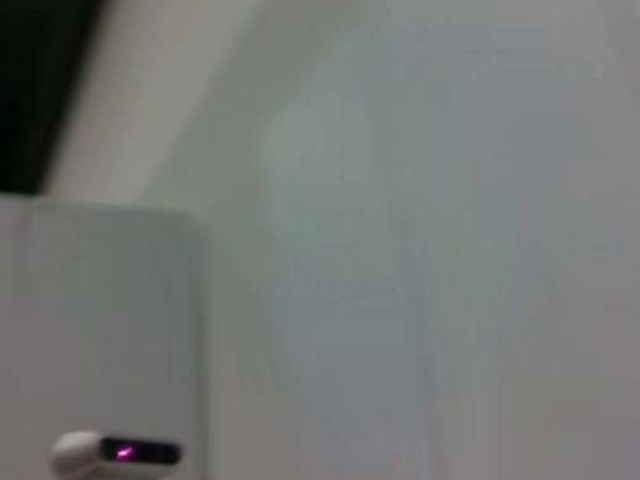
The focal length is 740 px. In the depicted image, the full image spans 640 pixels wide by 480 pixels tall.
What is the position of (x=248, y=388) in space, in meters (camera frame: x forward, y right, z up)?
(1.244, -0.119, -0.248)

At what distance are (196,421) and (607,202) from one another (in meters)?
1.03

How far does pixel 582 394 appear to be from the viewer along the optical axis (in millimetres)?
644

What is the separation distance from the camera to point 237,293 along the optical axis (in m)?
1.29

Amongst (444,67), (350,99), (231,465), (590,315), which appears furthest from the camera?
(231,465)

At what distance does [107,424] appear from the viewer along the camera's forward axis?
1.44 meters

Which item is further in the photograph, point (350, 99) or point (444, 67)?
point (350, 99)

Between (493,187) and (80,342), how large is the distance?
1.02m

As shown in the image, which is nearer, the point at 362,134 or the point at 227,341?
the point at 362,134

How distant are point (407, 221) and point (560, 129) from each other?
239 mm

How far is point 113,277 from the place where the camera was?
153.7 cm

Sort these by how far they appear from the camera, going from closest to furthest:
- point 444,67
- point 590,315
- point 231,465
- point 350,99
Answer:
1. point 590,315
2. point 444,67
3. point 350,99
4. point 231,465

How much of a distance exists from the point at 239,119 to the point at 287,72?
19.0cm

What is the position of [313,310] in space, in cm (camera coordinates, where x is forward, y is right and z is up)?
(105.6, -1.0, -10.0)

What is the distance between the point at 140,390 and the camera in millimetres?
1467

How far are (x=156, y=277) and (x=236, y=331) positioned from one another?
12.94 inches

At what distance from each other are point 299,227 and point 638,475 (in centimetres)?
60.9

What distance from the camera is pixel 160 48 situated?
5.497 ft

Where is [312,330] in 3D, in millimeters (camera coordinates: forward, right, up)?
(1058, -11, -128)

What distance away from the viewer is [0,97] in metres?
3.66

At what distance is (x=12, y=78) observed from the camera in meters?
3.55

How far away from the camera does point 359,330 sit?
0.95 meters

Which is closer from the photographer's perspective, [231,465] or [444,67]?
[444,67]
